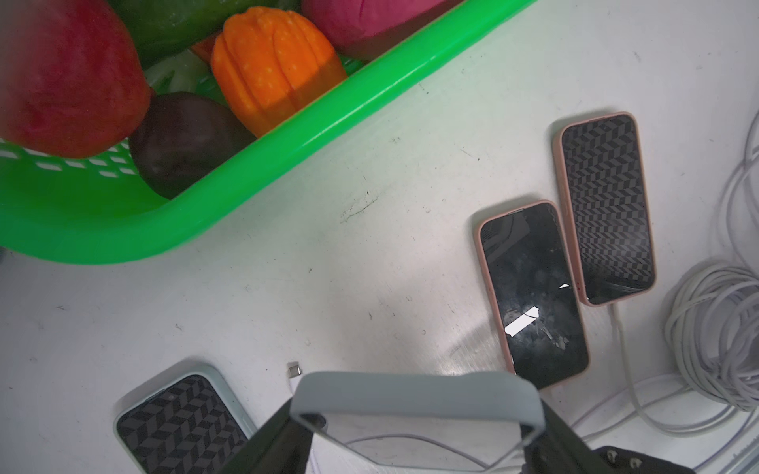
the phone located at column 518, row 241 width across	7.5 cm
